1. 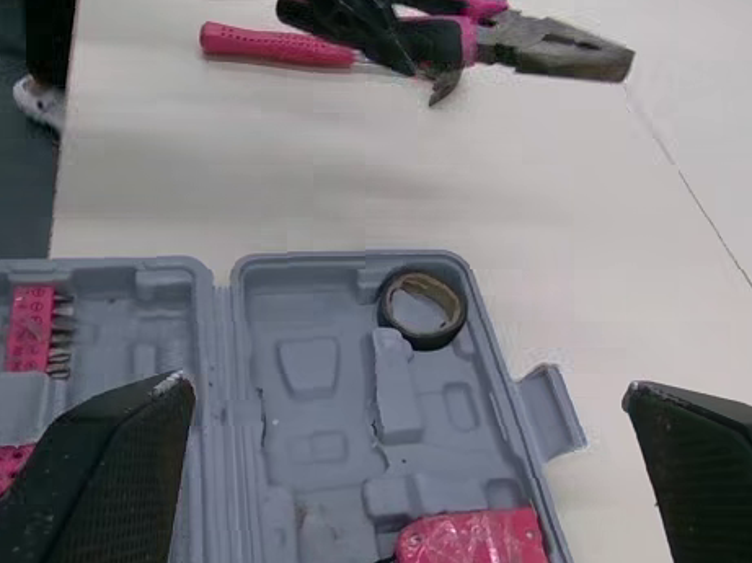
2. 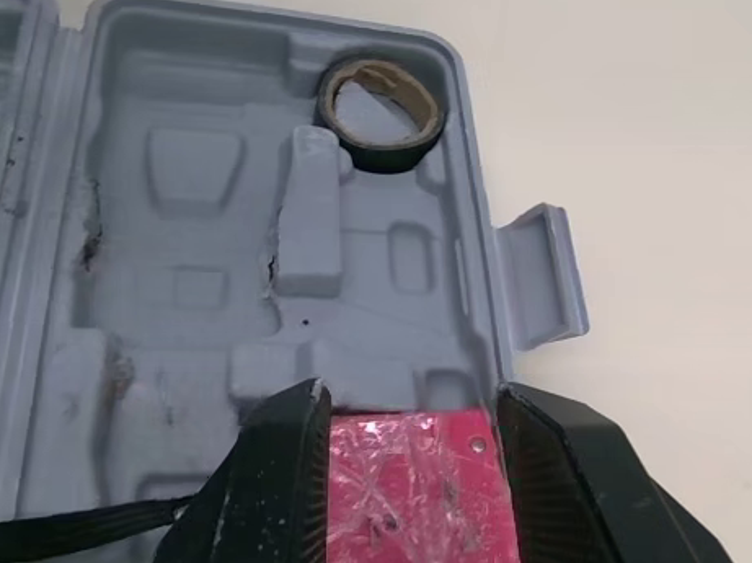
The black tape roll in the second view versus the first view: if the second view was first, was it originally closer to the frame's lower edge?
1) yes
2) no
2) no
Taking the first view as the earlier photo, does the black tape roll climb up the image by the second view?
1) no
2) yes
2) yes
